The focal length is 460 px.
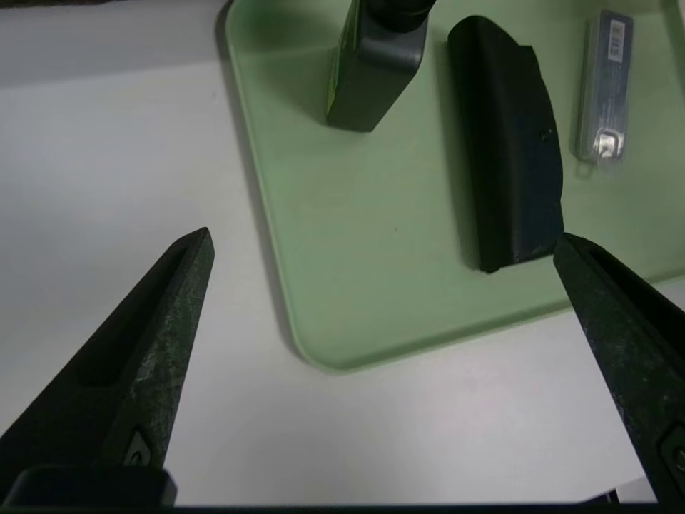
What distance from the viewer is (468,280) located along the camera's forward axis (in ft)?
1.089

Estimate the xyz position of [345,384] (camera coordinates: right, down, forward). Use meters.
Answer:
(0.002, 0.085, 0.308)

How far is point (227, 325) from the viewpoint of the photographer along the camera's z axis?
296 mm

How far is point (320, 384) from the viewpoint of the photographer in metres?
0.305

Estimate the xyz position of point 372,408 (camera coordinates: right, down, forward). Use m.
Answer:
(0.021, 0.102, 0.310)

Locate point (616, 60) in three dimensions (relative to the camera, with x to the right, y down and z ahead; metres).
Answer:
(0.219, -0.157, 0.362)

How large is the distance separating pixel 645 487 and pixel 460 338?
20.1 cm

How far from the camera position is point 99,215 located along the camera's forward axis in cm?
28.8

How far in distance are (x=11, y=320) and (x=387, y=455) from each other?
0.249 meters

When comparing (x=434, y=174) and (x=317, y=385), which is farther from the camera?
(x=434, y=174)

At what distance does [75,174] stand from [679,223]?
458 mm

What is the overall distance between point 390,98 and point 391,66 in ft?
0.114

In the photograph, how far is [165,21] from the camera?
309mm

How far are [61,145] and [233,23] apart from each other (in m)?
0.137

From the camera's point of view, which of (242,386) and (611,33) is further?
(611,33)

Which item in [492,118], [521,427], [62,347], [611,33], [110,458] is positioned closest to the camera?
[110,458]

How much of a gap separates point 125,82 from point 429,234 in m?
0.228

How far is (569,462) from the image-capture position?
1.101 feet

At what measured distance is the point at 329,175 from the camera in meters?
0.319

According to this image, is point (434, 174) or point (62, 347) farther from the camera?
point (434, 174)

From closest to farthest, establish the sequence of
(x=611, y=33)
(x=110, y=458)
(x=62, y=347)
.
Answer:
(x=110, y=458) → (x=62, y=347) → (x=611, y=33)

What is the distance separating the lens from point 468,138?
1.084ft

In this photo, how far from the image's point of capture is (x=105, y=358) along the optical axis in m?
0.082
